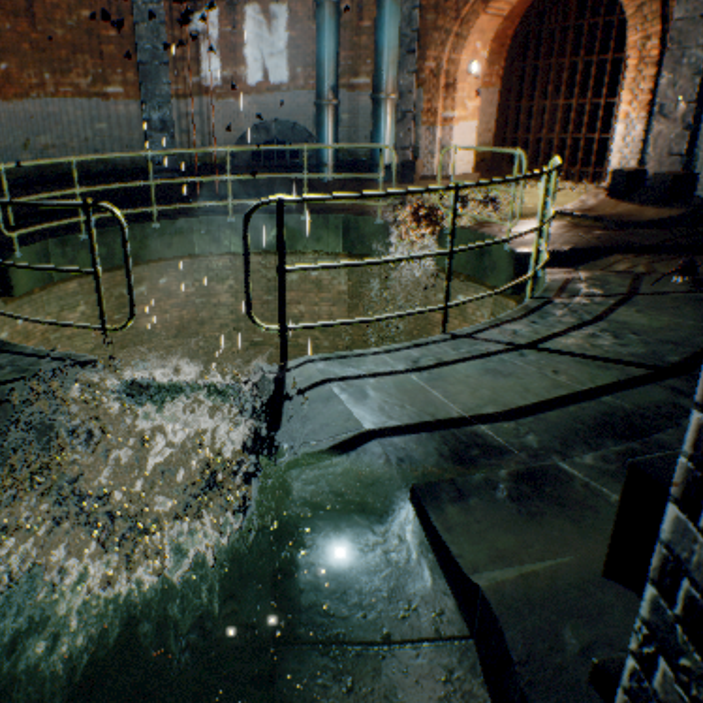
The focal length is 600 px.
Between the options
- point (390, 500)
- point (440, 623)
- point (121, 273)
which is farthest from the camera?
point (121, 273)

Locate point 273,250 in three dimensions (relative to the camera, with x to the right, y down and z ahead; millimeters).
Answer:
(-1618, -2017, 12010)

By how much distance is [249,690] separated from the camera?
7.18 feet

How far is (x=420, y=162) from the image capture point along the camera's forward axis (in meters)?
13.6

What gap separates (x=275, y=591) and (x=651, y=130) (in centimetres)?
1082

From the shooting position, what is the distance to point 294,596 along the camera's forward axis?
247 cm

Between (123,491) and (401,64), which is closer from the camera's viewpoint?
(123,491)

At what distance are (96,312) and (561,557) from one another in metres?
9.98

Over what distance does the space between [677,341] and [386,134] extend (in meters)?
9.58

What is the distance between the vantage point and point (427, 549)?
8.84 ft

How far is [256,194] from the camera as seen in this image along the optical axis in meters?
13.3

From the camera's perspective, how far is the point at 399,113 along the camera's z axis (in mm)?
13470

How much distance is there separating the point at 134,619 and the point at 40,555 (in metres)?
0.69

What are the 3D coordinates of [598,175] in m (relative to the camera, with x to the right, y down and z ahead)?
(6.47, -4.72, 17.49)

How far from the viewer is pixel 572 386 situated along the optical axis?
4.35 meters

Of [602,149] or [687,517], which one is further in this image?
[602,149]

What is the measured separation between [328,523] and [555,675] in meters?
1.33

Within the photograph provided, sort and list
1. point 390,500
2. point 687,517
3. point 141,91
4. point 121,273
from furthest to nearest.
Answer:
point 141,91, point 121,273, point 390,500, point 687,517

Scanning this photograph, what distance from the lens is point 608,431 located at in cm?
377

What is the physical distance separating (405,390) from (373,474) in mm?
1055

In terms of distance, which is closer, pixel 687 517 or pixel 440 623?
pixel 687 517

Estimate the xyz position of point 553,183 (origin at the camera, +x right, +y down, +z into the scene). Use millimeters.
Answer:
(2187, -1873, 7176)

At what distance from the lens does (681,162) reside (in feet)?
33.7
